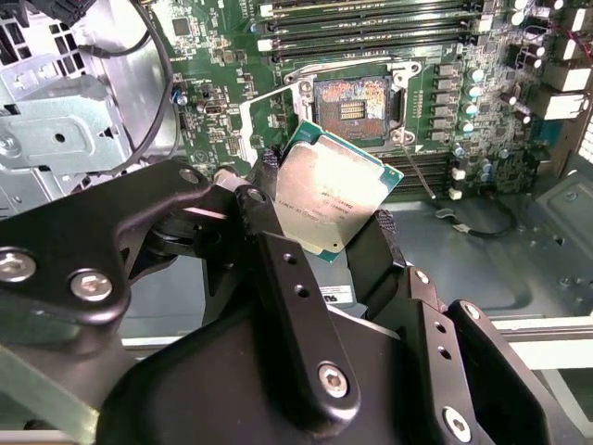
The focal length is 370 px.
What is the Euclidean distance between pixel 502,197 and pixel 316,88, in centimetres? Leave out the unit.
19.8
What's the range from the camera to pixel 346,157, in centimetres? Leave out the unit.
13.9
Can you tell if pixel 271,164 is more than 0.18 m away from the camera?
nope
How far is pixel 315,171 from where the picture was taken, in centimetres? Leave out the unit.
14.0
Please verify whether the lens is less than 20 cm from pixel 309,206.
yep
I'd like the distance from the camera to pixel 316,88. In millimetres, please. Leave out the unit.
281
